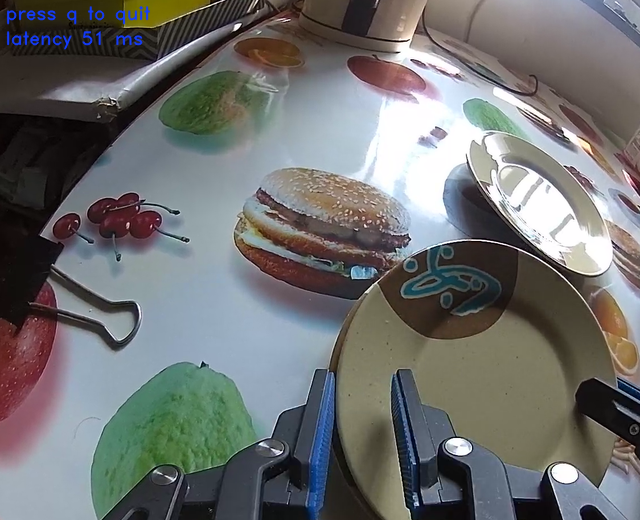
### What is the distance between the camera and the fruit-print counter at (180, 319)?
I'd say 0.15 m.

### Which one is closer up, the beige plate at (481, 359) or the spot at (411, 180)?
The beige plate at (481, 359) is in front.

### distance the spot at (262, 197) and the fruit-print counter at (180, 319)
Roughly 0.08 m in a straight line.

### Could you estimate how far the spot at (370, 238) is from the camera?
I'd say 0.19 m.

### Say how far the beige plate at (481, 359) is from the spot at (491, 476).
Approximately 0.09 m.

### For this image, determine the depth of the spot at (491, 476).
About 0.06 m from the camera.

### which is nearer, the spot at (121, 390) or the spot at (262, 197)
the spot at (121, 390)

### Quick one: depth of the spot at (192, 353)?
I'd estimate 0.14 m.

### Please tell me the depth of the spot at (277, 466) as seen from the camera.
The depth is 0.07 m.

